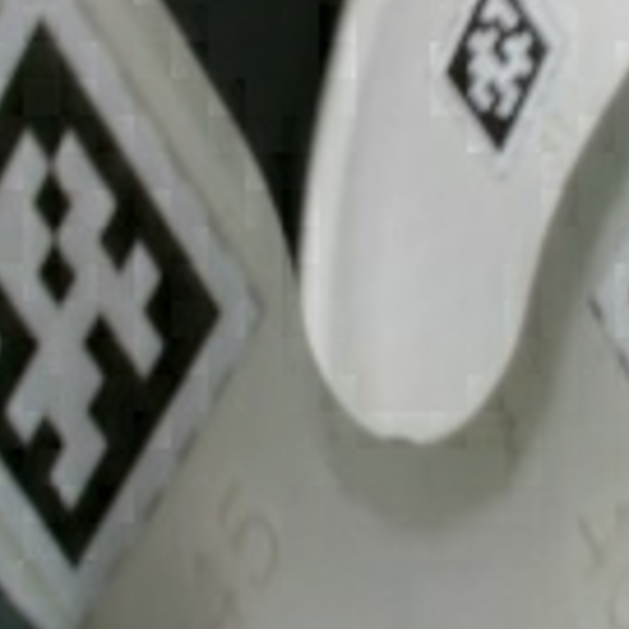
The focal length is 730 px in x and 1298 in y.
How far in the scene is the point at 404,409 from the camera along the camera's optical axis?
202 mm

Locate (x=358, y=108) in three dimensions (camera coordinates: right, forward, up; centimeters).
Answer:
(1.1, 18.7, 3.0)

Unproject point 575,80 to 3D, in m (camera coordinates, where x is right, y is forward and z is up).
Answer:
(0.070, 0.192, 0.035)

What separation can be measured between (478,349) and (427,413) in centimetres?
1.7

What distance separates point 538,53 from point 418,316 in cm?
5.1

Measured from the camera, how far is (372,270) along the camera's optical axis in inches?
7.69

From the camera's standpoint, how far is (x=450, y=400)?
0.664ft

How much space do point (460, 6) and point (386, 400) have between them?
62 mm

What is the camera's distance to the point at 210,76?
18.7 cm

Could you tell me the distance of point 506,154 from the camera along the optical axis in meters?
0.19

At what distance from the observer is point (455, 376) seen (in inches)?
7.93

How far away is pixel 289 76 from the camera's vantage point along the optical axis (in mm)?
189

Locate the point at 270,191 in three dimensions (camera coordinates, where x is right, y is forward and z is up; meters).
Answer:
(-0.011, 0.193, 0.018)

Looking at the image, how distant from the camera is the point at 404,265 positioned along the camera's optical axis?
196 millimetres

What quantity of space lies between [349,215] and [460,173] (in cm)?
3.1

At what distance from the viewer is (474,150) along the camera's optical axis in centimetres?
19.3

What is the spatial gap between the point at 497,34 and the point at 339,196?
0.159ft
